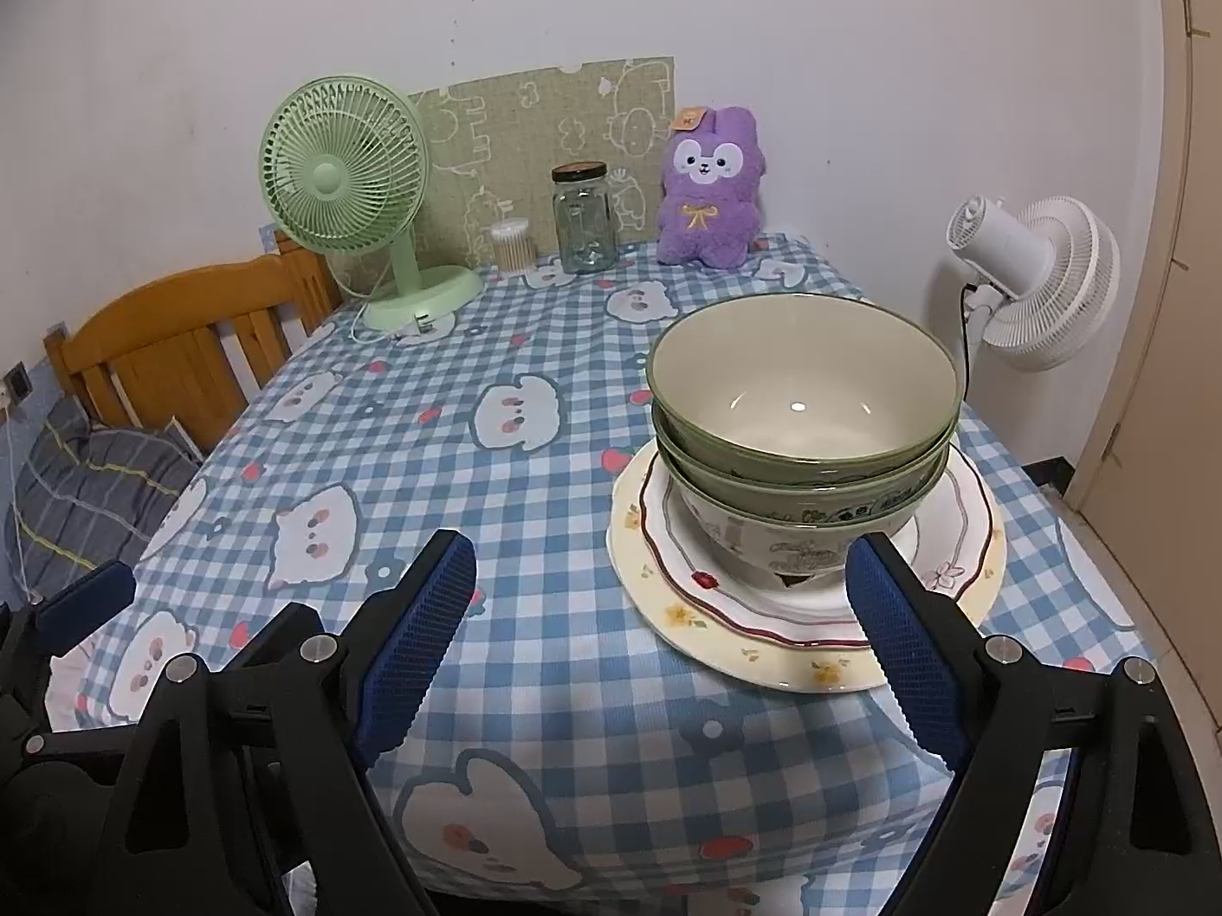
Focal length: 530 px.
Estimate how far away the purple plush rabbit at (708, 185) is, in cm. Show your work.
Actual size ≈ 11.9 cm
Endpoints: (663, 181), (756, 190)
Size in the image = sqrt((756 - 663)^2 + (190 - 181)^2) = 93 px
Distance = focal length * actual size / size in the image = 530 * 11.9 / 93 = 67.8 cm
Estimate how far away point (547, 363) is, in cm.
49.3
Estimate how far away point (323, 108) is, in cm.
41.6
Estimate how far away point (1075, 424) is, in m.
1.095
